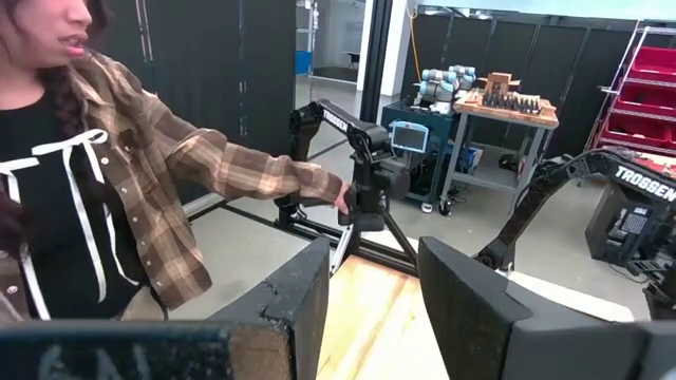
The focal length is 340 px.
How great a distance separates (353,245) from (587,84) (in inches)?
157.71

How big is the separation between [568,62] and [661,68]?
789 millimetres

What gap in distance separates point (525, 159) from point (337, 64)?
3.362 m

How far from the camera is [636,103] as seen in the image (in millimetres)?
3443

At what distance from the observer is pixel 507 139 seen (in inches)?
137.04

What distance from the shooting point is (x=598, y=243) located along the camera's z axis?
2.553 meters

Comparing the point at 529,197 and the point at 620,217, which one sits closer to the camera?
the point at 529,197

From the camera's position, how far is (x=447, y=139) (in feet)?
8.908

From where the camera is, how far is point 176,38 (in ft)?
7.430

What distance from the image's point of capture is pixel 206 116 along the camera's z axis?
8.790ft

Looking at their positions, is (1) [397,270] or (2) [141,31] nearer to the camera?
(1) [397,270]

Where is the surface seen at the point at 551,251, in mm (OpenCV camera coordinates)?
(1637, 466, 2598)

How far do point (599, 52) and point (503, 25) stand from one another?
1029 mm

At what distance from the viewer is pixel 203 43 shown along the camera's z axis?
2.462 m

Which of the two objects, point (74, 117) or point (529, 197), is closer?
point (74, 117)

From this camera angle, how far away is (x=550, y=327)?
54 millimetres

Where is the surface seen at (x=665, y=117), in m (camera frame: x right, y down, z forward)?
(3.248, -0.732, 3.349)

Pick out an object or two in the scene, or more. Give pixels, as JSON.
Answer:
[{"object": "plaid shirt", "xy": [158, 181]}]
